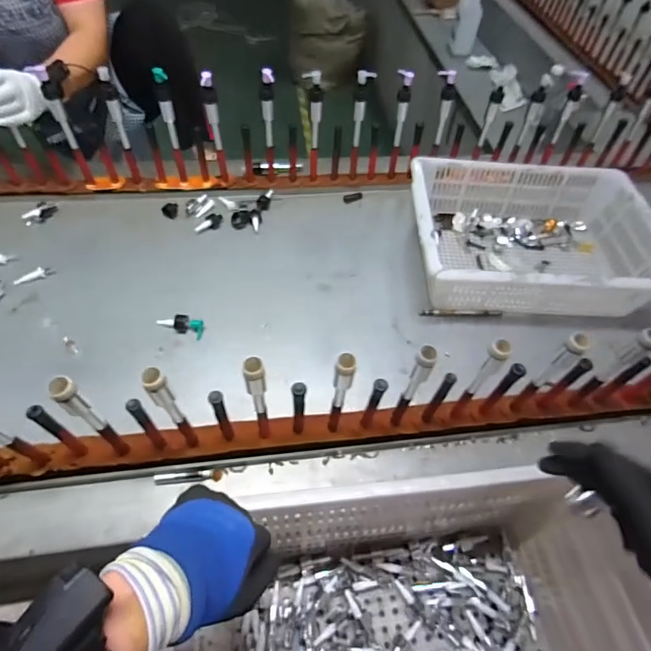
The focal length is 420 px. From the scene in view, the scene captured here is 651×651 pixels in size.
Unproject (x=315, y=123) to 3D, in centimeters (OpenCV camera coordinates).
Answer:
(-2.0, -44.6, 92.5)

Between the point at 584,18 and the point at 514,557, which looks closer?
the point at 514,557

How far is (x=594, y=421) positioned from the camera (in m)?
0.73

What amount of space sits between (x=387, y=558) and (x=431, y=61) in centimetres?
241.9

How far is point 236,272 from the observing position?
88.2 cm

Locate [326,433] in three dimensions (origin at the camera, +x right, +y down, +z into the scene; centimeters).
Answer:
(0.2, 17.4, 68.4)

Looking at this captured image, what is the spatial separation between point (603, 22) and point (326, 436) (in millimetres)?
1922

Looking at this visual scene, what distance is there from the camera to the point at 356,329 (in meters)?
0.81

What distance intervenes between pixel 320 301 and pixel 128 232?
0.46 metres

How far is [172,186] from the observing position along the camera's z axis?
39.91 inches

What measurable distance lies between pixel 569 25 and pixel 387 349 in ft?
6.08

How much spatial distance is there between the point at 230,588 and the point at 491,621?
0.55 metres

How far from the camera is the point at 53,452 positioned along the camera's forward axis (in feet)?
2.10

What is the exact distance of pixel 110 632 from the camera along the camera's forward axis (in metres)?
0.28

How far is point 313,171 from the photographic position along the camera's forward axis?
1030mm

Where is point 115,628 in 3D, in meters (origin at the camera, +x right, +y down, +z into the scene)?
(-0.136, 0.196, 0.280)

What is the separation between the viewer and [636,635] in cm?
50.1

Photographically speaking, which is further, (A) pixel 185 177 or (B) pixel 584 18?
(B) pixel 584 18

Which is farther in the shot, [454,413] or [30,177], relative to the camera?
[30,177]

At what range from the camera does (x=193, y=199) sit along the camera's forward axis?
3.316 ft

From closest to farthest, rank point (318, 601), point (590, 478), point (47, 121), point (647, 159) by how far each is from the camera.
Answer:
point (590, 478) → point (318, 601) → point (47, 121) → point (647, 159)

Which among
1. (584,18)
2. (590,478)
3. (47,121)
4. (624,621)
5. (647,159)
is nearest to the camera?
(590,478)

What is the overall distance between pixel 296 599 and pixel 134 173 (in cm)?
94.0
